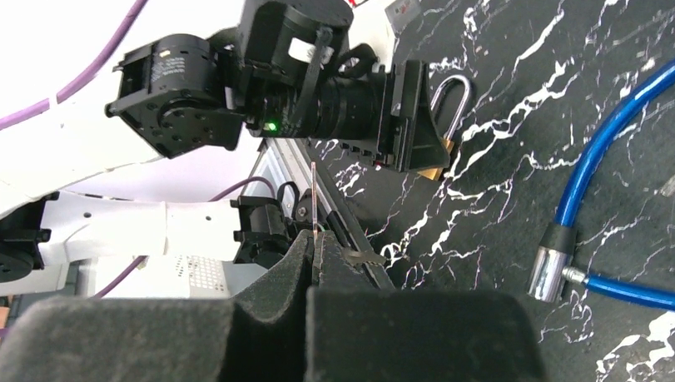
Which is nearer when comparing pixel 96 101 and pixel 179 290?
pixel 96 101

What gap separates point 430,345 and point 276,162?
2.309 ft

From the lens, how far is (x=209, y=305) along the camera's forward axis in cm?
3.3

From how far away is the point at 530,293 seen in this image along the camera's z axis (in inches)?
11.15

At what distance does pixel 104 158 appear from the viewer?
276 millimetres

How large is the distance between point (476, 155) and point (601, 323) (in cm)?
17.8

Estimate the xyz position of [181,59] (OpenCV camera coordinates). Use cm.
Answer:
(-10.9, -9.2, 25.2)

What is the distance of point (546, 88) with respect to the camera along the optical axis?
1.056 feet

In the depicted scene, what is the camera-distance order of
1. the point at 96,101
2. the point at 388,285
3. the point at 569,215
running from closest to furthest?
the point at 96,101
the point at 569,215
the point at 388,285

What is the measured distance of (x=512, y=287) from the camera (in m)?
0.316

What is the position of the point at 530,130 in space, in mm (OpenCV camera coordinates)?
(175, -55, 327)

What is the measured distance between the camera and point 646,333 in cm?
24.1

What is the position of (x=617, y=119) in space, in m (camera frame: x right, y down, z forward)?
(0.207, -0.053, 0.267)

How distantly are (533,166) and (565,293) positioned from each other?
0.357 feet

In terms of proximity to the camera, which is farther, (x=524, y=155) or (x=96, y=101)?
(x=524, y=155)

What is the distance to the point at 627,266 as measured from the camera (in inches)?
10.04

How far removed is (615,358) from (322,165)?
1.418 feet

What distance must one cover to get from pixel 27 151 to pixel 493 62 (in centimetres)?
41.5

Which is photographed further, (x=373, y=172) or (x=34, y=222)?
(x=373, y=172)

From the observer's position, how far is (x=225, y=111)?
257 millimetres

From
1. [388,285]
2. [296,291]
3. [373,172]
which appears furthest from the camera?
[373,172]

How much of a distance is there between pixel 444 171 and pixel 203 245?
0.288 metres

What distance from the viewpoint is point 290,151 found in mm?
683
